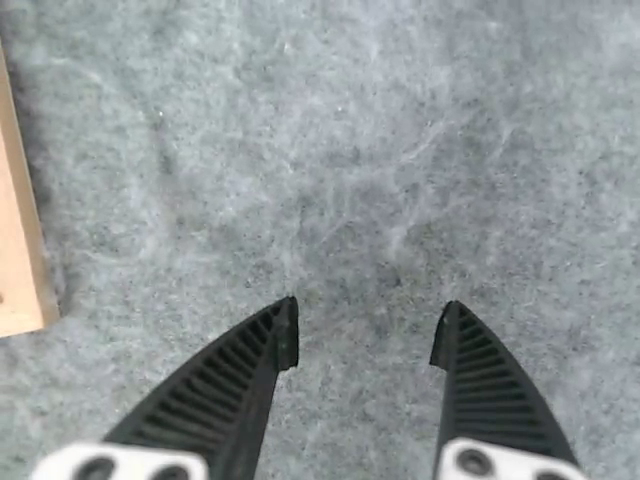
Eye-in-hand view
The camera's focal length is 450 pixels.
(1) Give the depth of point [232, 291] relative to the camera.
Solution: approximately 5.8 inches
(2) How far does the camera sit from point [235, 303]?
Solution: approximately 5.8 inches
(3) Determine whether point [514, 277] is positioned at a distance of less than 3 inches from the camera. Reply YES or NO.
Solution: NO
(4) How far does point [232, 291] sit from point [196, 224]?
Solution: approximately 1.0 inches
(5) Estimate the camera's range to point [70, 94].
Solution: approximately 5.6 inches
(6) How far back from the lens is point [416, 197]?
Solution: approximately 5.8 inches
(7) Please report the distance between the lens and point [587, 361].
Solution: approximately 6.1 inches
